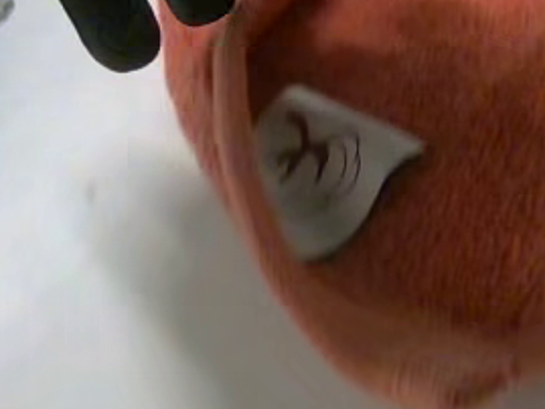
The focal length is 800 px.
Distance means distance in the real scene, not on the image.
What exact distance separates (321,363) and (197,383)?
0.024 meters

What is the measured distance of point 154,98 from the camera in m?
0.235

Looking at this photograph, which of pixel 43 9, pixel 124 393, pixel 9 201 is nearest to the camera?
pixel 124 393

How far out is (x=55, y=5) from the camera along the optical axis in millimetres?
342

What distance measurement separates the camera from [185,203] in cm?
18.9

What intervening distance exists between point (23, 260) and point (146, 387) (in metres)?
0.067

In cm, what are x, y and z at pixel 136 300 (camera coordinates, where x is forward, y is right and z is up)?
(17.3, -2.8, -2.0)

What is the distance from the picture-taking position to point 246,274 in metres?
0.163

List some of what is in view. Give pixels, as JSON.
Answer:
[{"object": "white label", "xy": [329, 167]}]

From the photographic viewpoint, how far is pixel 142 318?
0.168 m

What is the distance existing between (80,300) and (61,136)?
3.08 inches

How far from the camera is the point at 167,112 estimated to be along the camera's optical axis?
0.225m

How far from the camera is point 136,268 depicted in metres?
0.181

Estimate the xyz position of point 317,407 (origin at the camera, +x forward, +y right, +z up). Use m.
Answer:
(0.135, 0.008, -0.034)

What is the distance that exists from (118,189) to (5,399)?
0.192 ft

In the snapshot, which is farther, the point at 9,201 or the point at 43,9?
the point at 43,9

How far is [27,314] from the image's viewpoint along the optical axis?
19.0 cm
